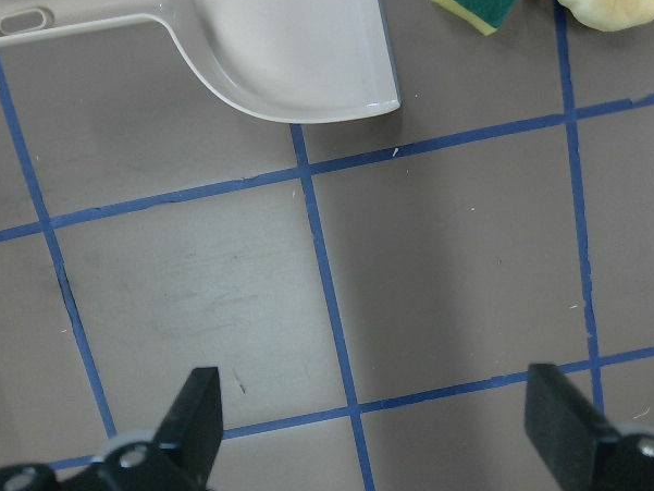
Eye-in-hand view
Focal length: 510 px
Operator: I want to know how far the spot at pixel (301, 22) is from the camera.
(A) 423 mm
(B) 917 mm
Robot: A
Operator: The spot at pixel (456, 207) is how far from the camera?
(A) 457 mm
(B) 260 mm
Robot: A
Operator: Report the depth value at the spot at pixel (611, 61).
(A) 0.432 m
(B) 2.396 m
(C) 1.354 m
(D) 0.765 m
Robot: A
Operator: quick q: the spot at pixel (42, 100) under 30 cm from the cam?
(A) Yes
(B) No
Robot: B
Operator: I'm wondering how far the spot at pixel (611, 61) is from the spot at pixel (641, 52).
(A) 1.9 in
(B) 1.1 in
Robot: B
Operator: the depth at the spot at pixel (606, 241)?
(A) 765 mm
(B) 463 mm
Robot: B
